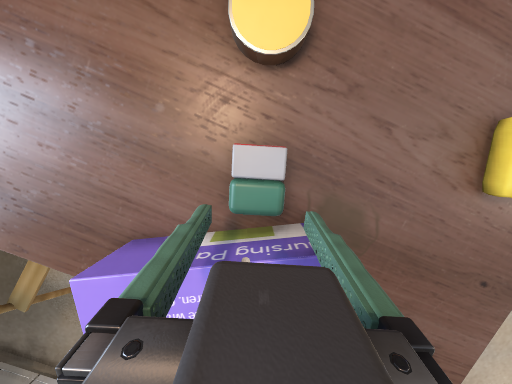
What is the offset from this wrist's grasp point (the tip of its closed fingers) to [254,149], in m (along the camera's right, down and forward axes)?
(-0.004, -0.064, 0.025)

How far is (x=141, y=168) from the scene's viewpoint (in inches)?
8.96

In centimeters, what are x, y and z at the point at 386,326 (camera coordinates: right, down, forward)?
(4.6, 4.8, 6.8)

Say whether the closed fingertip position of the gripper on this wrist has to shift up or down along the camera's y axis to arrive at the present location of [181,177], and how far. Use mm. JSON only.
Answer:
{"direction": "up", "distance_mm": 39}

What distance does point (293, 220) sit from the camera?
239mm

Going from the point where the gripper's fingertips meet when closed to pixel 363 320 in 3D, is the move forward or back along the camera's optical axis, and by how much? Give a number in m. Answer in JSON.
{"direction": "back", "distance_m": 0.092}

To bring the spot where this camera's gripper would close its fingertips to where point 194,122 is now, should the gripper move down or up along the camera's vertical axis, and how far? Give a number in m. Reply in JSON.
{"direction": "up", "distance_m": 0.102}

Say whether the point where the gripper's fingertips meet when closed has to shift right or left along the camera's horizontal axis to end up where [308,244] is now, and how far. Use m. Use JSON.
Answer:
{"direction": "right", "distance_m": 0.047}

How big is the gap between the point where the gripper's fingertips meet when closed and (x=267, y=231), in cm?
6.0

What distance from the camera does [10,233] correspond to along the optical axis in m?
0.238

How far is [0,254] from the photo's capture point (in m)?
1.031

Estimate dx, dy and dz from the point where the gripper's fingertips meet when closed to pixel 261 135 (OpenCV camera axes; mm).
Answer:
(4, -88, 56)

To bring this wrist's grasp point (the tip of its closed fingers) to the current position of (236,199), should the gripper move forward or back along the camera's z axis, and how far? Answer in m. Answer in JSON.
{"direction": "forward", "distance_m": 0.030}

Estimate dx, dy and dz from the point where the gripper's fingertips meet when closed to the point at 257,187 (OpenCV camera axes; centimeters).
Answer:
(-0.1, -2.6, 2.9)

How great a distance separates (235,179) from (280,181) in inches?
1.87

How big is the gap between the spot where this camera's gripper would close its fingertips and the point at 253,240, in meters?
0.043

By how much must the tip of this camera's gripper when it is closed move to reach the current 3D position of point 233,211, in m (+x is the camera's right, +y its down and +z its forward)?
(-0.026, -0.001, 0.034)

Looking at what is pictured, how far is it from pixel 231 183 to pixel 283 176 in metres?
0.054

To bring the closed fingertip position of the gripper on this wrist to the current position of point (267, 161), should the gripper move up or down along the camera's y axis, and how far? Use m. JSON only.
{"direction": "up", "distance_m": 0.053}

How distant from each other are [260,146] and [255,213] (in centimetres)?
6.9
